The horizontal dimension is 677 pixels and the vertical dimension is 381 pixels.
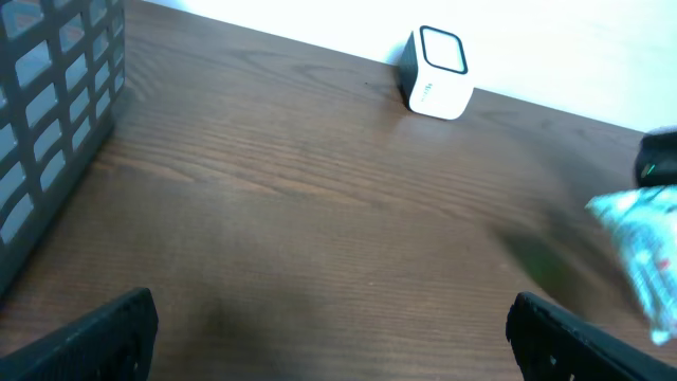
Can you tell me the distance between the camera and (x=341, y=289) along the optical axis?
0.845 ft

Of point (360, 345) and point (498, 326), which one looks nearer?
point (360, 345)

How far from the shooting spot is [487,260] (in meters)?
0.326

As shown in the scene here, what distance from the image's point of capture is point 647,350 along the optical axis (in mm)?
306

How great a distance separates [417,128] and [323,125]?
0.138 meters

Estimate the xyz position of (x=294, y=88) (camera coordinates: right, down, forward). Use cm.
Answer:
(-6.0, -13.2, 44.0)

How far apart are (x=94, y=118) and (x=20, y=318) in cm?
13.1

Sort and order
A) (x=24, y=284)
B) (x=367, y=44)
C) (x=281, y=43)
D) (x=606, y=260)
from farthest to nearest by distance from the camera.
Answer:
(x=367, y=44) > (x=281, y=43) > (x=606, y=260) > (x=24, y=284)

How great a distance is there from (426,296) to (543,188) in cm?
28.0

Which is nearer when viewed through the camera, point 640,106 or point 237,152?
point 237,152

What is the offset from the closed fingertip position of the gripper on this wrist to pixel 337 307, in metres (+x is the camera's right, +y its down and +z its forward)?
(-0.001, 0.049, 0.151)

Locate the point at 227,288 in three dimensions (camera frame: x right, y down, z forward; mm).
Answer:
(-77, 65, 232)

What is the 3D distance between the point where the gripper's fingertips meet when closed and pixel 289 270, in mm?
166

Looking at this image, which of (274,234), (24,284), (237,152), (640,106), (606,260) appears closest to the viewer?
(24,284)

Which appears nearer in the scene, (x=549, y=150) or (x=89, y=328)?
(x=89, y=328)

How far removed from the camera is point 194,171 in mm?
294

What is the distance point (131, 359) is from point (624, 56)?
2.755 ft

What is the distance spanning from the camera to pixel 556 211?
1.389ft

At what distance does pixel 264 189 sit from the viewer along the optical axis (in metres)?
0.304

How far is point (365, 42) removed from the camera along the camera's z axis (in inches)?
22.13

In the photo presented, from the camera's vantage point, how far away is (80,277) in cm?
20.8

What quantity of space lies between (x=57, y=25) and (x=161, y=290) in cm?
15.5

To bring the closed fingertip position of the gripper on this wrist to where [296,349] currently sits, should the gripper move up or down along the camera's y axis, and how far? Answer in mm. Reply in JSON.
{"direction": "down", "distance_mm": 67}

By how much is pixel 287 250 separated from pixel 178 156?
0.132 meters

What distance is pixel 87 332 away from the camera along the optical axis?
0.069 m

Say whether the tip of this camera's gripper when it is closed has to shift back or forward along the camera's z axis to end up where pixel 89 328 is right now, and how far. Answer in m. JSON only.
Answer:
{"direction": "back", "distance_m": 0.026}

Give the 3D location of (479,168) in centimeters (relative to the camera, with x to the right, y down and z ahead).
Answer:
(17.7, -2.9, 43.9)
